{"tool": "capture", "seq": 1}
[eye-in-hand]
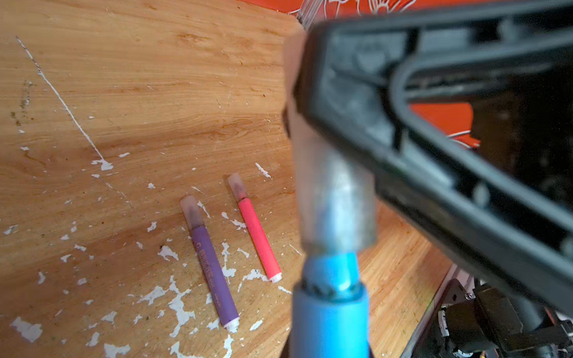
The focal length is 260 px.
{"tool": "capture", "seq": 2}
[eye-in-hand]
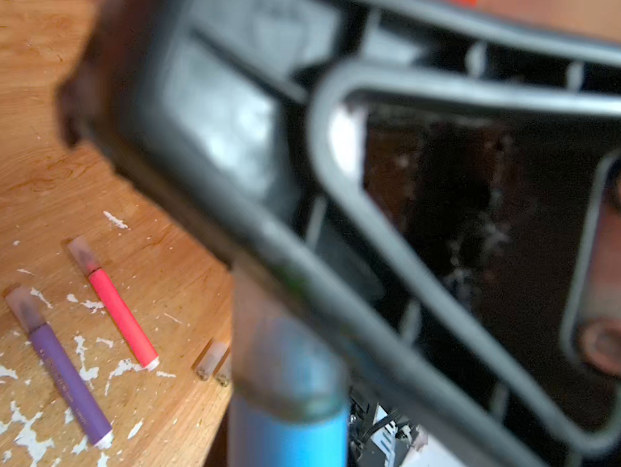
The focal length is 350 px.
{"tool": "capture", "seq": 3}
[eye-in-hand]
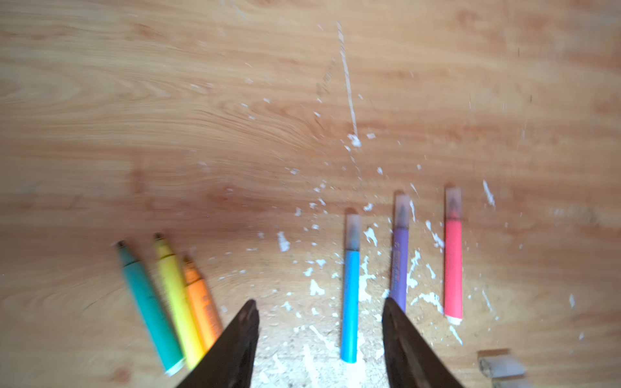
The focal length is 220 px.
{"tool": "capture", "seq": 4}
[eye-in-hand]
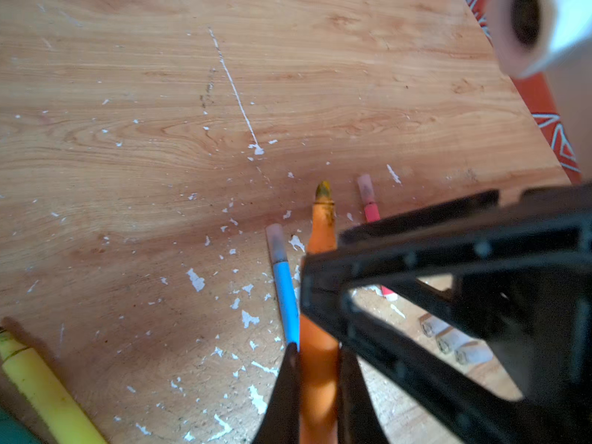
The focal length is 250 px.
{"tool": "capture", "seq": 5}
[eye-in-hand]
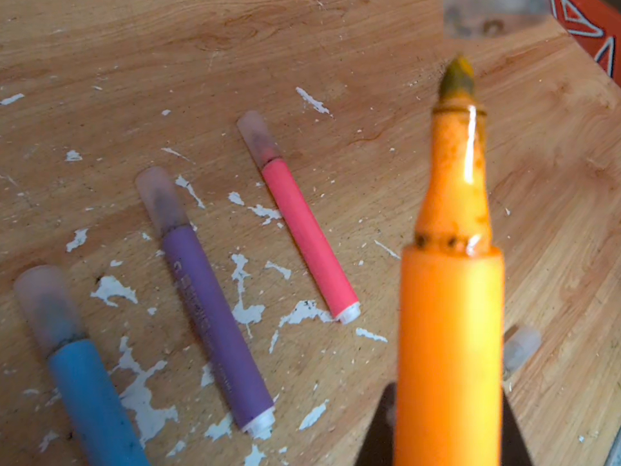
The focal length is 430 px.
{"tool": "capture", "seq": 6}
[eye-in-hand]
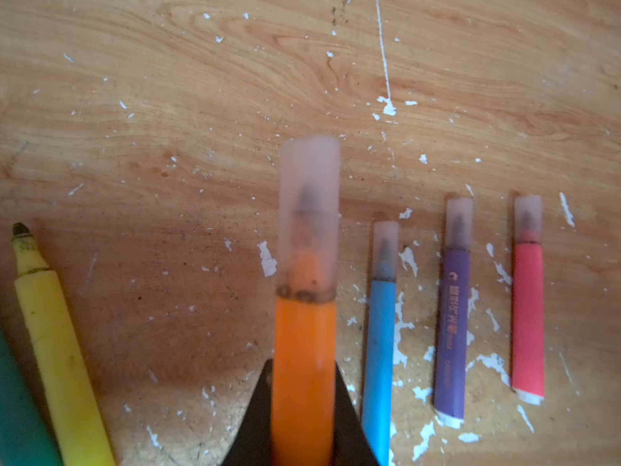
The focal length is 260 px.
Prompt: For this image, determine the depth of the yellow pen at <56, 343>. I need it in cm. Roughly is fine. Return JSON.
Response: {"estimate_cm": 11}

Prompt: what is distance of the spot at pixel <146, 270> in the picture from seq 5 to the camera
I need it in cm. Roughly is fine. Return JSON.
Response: {"estimate_cm": 25}

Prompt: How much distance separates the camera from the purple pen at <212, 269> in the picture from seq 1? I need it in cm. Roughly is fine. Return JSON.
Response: {"estimate_cm": 26}

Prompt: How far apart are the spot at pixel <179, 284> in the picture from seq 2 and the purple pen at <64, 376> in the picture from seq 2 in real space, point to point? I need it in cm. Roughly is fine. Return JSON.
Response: {"estimate_cm": 14}

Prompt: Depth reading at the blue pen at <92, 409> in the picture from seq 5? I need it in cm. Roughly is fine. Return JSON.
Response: {"estimate_cm": 21}

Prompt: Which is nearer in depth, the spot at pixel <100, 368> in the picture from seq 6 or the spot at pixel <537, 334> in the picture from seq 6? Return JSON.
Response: {"estimate": "spot at pixel <100, 368> in the picture from seq 6"}

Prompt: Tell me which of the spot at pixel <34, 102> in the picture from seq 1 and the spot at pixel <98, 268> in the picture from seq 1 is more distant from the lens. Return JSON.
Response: {"estimate": "spot at pixel <34, 102> in the picture from seq 1"}

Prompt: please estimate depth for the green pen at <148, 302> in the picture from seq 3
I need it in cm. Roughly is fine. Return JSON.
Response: {"estimate_cm": 20}

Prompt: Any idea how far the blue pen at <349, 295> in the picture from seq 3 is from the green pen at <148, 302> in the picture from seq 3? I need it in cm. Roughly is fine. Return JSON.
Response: {"estimate_cm": 19}

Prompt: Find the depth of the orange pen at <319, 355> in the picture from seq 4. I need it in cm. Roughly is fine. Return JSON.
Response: {"estimate_cm": 8}

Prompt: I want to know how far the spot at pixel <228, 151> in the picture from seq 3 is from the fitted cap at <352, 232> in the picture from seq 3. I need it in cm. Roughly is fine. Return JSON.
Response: {"estimate_cm": 16}

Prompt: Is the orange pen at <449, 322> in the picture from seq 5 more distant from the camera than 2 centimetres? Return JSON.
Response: {"estimate": true}

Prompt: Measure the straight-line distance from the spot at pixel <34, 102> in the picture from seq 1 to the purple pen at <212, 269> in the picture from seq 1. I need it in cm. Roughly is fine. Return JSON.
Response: {"estimate_cm": 23}

